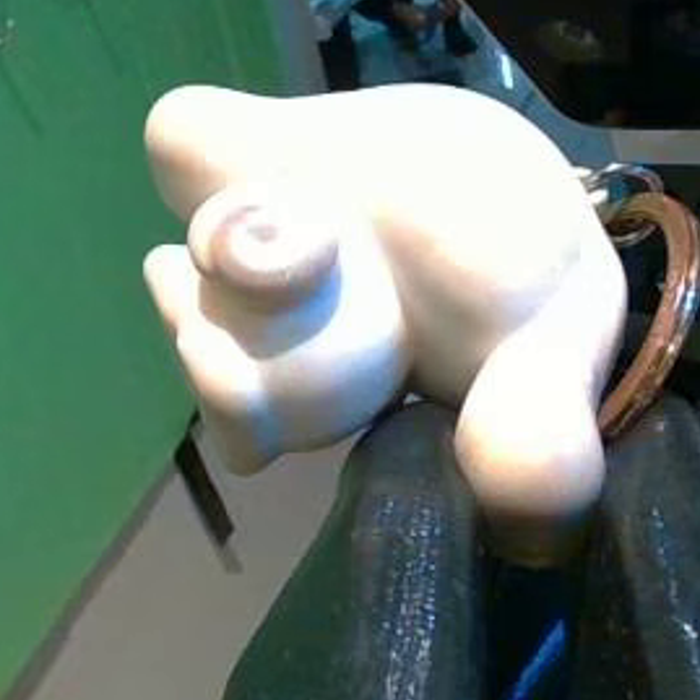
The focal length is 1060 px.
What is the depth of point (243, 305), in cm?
8.9
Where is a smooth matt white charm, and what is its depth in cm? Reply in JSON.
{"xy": [391, 282], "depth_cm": 9.4}
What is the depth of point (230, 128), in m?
0.10
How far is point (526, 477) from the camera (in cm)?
8.2
